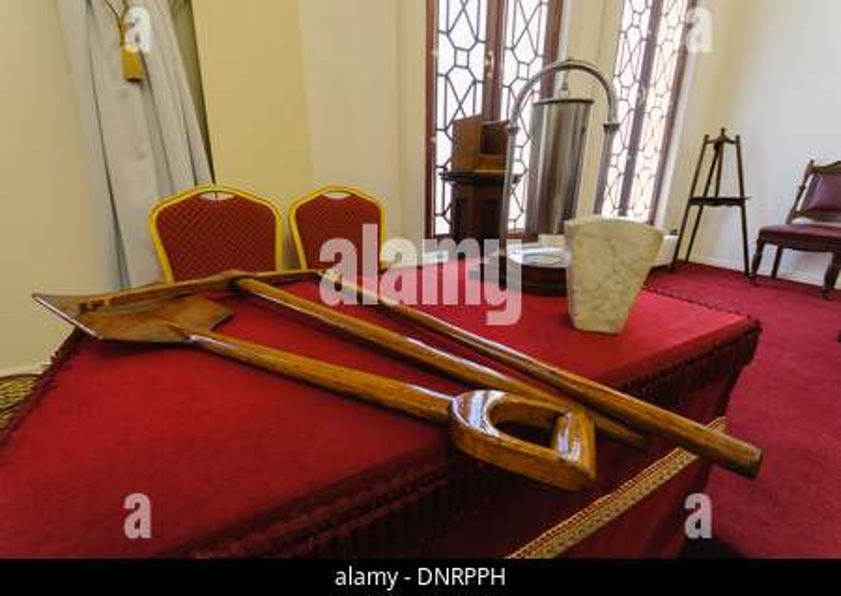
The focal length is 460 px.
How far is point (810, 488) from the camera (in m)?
1.558
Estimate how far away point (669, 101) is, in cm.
449.2
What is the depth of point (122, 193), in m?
1.976
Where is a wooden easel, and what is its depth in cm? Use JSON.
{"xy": [714, 193], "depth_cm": 464.7}
